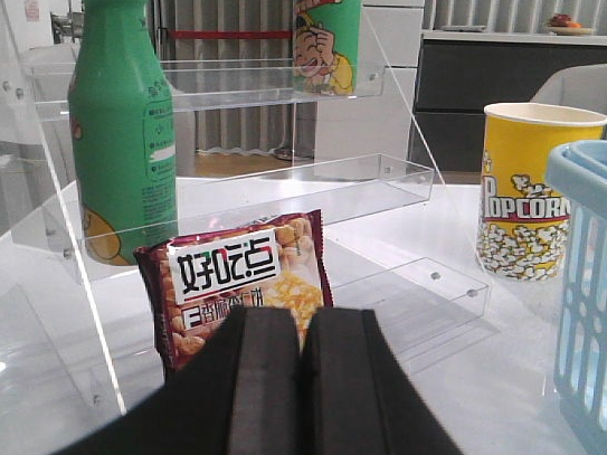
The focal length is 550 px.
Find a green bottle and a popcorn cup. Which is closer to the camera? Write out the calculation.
Green bottle: pixel (122, 125), depth ≈ 34.5 cm
Popcorn cup: pixel (534, 191), depth ≈ 55.7 cm
Comparison: 34.5 < 55.7
Closer to the camera: green bottle
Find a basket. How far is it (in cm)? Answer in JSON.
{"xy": [604, 191], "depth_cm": 29.5}
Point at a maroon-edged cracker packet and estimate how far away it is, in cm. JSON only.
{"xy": [242, 280], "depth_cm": 37.0}
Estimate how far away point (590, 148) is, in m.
0.380
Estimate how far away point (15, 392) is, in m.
0.404
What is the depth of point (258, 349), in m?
0.098
